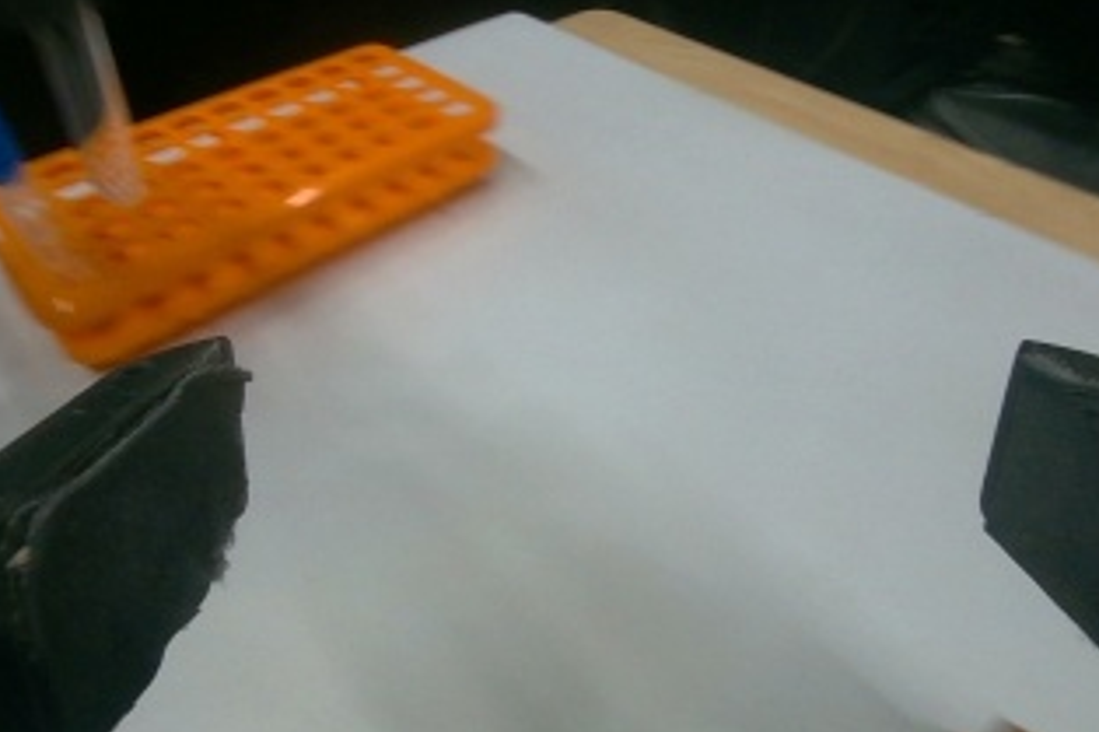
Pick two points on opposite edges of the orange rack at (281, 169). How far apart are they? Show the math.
Physical size ≈ 23.7 cm
Edges: (15, 285), (494, 108)
Apparent size = sqrt((494 - 15)^2 + (285 - 108)^2) = 511 px
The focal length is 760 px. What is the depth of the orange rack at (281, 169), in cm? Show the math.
Distance from the camera = focal length * physical size / apparent size = 760 * 23.7 / 511 = 35.2 cm
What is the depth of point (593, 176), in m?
0.44
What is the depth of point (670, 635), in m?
0.24
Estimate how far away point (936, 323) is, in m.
0.34
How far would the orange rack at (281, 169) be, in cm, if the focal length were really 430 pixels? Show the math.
Distance from the camera = focal length * physical size / apparent size = 430 * 23.7 / 511 = 19.9 cm
